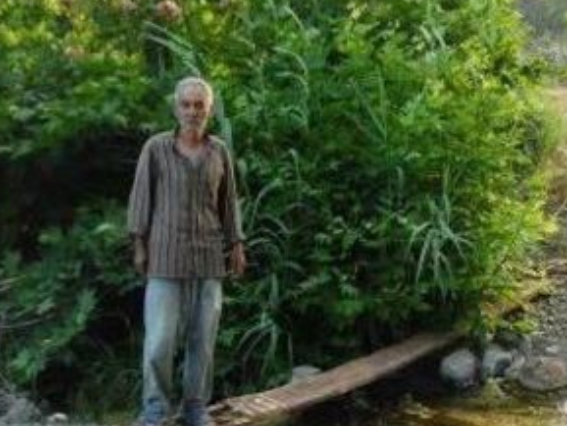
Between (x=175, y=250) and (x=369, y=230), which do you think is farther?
(x=369, y=230)

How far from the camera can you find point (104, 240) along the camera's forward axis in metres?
8.04

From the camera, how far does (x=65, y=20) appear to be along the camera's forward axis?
11.1 metres

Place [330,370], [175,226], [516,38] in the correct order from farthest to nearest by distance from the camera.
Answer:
[516,38], [330,370], [175,226]

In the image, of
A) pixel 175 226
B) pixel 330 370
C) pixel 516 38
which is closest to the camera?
pixel 175 226

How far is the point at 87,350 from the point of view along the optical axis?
8.67 metres

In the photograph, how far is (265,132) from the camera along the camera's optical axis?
8.30 metres

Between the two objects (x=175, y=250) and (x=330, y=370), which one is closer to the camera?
(x=175, y=250)

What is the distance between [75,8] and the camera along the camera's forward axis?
10.5 meters

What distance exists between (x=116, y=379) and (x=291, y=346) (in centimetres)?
130

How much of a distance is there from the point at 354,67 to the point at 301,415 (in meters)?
2.56

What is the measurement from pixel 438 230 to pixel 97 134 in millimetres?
2559

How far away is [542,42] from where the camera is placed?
24.3 metres

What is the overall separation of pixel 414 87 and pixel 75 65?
2561 mm

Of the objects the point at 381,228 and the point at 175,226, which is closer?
the point at 175,226

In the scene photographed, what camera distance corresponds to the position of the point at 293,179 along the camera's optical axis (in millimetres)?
8207

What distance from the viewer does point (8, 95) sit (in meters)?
8.61

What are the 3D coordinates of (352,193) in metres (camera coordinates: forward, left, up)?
(8.34, -0.50, 0.14)

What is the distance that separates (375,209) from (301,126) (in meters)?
0.81

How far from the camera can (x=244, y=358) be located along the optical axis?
808cm

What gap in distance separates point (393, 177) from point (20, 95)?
278 centimetres

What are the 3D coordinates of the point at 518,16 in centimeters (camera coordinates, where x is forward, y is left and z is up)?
(974, -204, 171)

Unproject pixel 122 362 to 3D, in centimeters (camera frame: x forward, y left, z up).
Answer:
(853, 117, -110)
